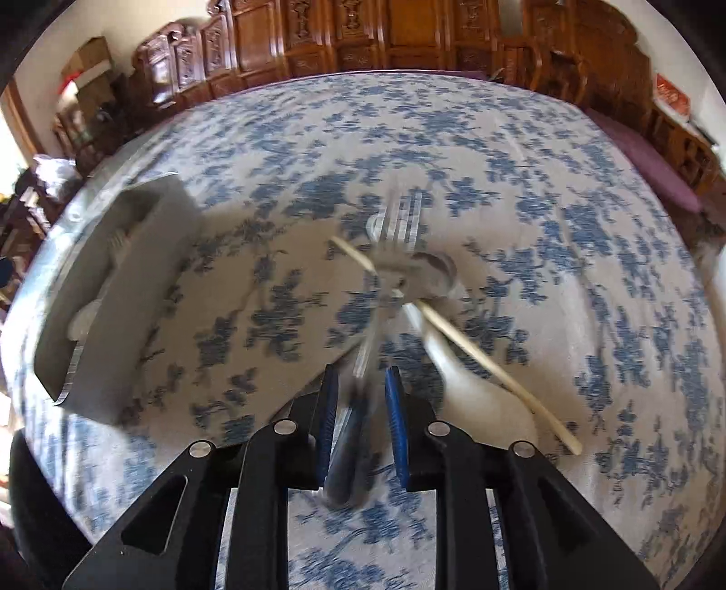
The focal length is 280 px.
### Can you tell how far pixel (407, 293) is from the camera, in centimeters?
15.6 cm

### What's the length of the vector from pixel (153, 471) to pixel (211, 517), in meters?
0.123 m

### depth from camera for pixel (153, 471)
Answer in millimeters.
114 mm

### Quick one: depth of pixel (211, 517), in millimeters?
47 mm

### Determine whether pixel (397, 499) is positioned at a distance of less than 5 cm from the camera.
no

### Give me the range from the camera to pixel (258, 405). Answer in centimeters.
13.3 cm

